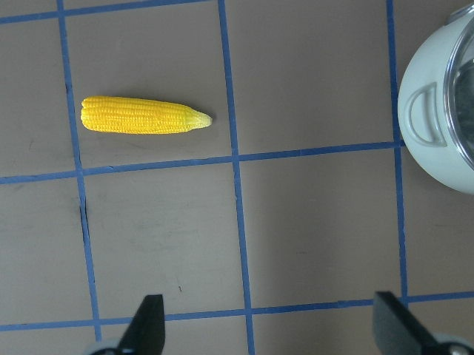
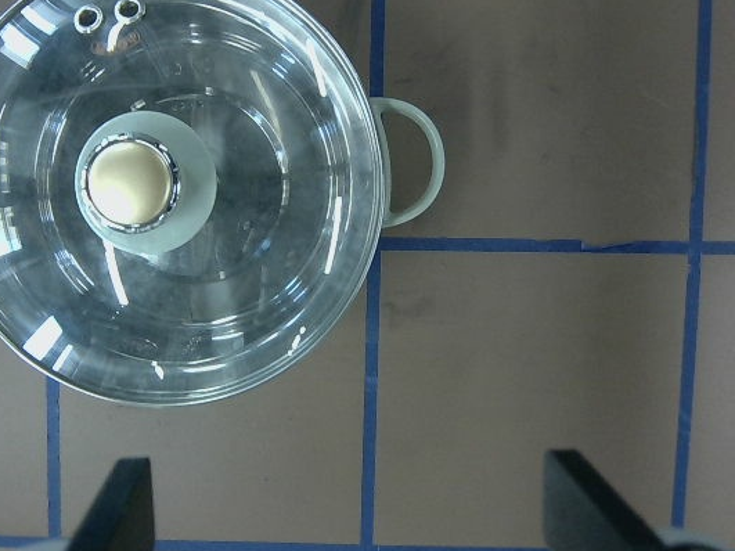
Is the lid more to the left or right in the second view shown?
left
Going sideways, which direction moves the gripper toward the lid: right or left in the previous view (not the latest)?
right
